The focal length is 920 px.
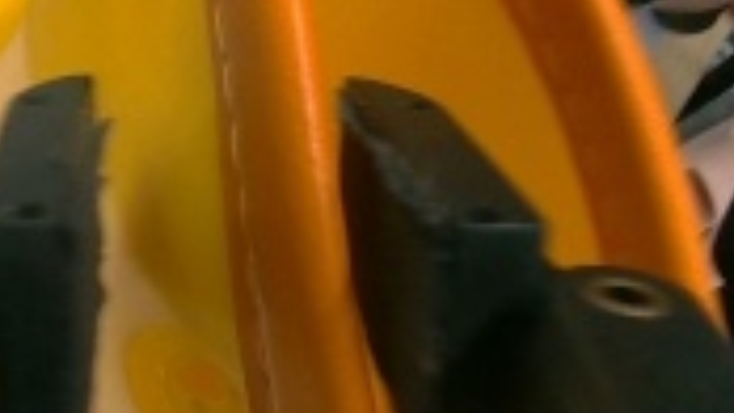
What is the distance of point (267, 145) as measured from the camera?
0.293 feet

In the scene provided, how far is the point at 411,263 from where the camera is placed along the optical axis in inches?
3.42

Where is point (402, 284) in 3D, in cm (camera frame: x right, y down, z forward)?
(0.3, 0.7, 8.9)

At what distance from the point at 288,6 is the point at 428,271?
0.029m

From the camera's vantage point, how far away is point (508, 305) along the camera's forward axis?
0.084 metres

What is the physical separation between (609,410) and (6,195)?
0.170 feet

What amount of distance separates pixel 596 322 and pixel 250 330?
0.033 meters

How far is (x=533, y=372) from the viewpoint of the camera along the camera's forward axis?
0.082 meters

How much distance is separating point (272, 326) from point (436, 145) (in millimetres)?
25

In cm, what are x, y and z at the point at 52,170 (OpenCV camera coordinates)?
(-3.0, -0.3, 8.4)

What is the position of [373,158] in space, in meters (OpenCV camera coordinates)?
(0.000, -0.005, 0.095)

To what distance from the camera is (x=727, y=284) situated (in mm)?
427

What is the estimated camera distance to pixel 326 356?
0.089 meters

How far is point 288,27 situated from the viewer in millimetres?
89

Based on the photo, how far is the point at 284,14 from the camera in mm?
89

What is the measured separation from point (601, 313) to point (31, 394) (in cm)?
4.8

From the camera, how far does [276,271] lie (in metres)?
0.090
